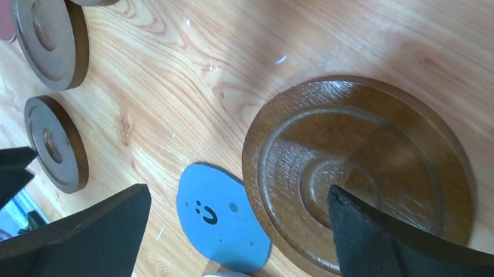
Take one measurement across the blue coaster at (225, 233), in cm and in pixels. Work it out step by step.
Physical size ≈ 8.4 cm
Opposite edges: (192, 165), (244, 272)
Size in the image = sqrt((244 - 192)^2 + (272 - 165)^2) = 119 px
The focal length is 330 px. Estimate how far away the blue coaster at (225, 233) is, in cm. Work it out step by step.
Depth = focal length * physical size / size in the image = 330 * 8.4 / 119 = 23.3 cm
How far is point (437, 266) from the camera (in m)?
0.061
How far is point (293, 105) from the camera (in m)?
0.153
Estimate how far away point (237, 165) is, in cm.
20.0
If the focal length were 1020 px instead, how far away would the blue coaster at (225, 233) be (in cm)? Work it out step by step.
Depth = focal length * physical size / size in the image = 1020 * 8.4 / 119 = 72.0 cm
